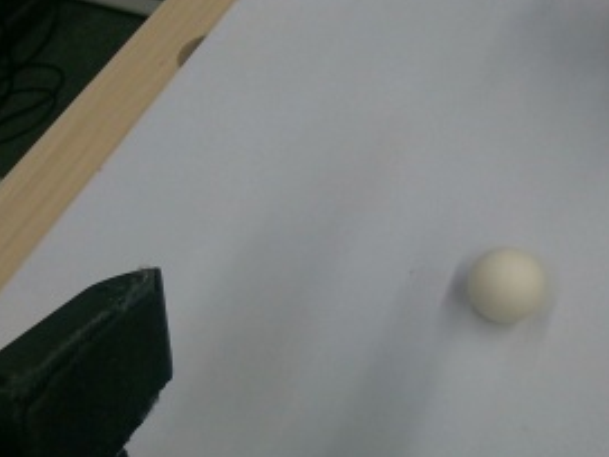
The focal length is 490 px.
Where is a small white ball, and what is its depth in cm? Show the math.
Position in the image: (507, 276)
Endpoints: (469, 286), (545, 286)
Size in pixels = 545 - 469 = 76 px
Real size ≈ 3.9 cm
Depth = focal length · real size / size in pixels = 490 · 3.9 / 76 = 25.1 cm
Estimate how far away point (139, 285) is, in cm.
7.8
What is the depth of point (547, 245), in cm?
29.5
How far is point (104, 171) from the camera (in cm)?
36.6
